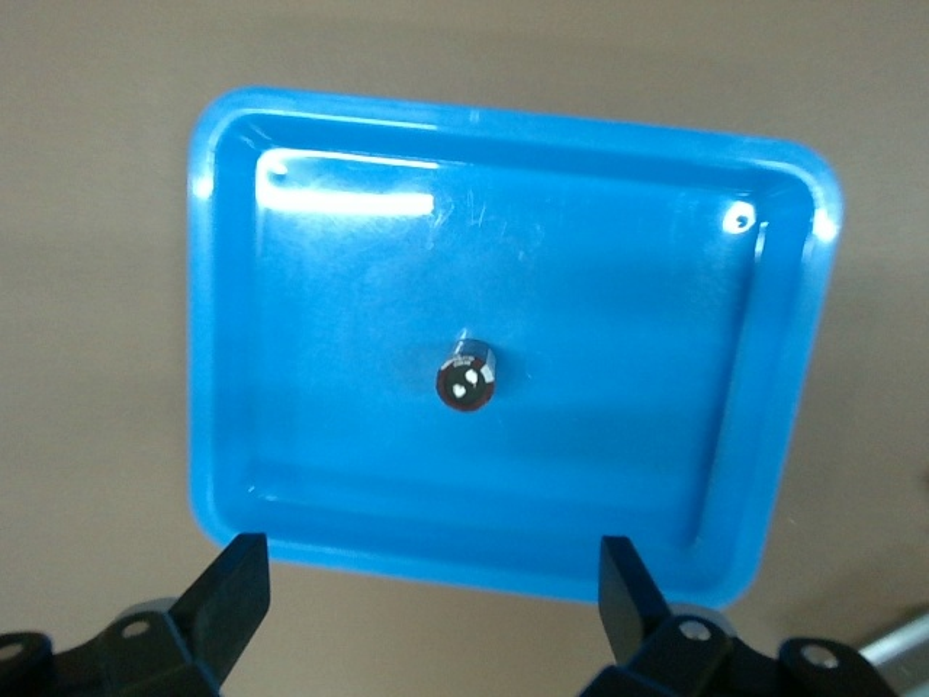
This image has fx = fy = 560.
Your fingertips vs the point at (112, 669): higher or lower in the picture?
Higher.
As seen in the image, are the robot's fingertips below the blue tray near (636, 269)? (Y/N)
Y.
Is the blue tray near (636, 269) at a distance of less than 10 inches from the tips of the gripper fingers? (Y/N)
Y.
